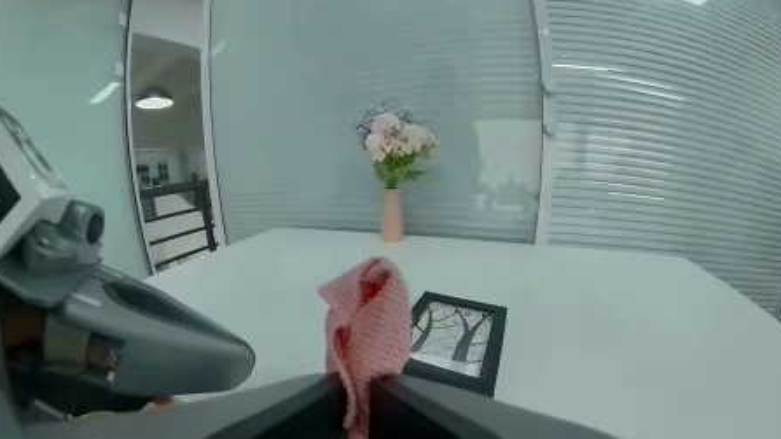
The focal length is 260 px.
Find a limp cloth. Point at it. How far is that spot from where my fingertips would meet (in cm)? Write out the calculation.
Where the fingertips would meet: pixel (342, 366), depth ≈ 10.7 cm
Limp cloth: pixel (369, 310), depth ≈ 10.7 cm
Forward = object depth - fingertip depth = 10.7 - 10.7 = 0.0 cm
Right of the fingertips ≈ 1.1 cm
Down from the fingertips ≈ -2.5 cm
Distance = √(forward² + right² + down²) = √(0.0² + 1.1² + (-2.5)²) = 2.7 cm
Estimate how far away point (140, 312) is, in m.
0.100
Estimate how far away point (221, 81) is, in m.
0.832
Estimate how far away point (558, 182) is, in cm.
52.2
